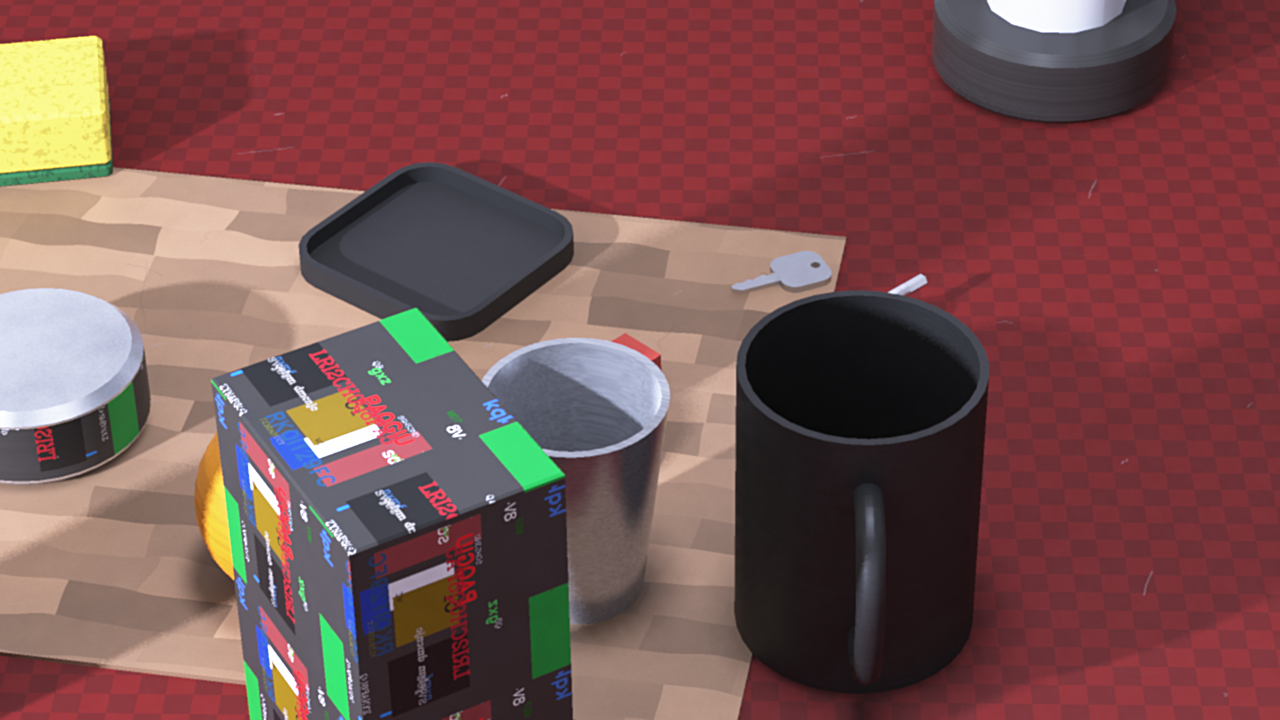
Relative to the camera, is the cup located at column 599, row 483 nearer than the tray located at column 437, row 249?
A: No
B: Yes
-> B
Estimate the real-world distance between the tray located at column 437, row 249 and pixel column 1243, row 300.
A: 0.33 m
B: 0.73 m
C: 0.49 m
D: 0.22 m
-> A
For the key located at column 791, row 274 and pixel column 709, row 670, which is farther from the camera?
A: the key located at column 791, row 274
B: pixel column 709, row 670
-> A
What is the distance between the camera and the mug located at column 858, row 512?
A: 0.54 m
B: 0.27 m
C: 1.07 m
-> C
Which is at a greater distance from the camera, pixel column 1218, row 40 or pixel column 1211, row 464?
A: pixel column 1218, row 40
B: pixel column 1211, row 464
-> A
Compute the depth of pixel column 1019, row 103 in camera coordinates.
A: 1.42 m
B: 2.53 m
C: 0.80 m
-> A
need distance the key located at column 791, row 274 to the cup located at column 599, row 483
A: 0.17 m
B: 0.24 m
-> B
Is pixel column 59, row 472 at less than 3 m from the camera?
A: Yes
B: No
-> A
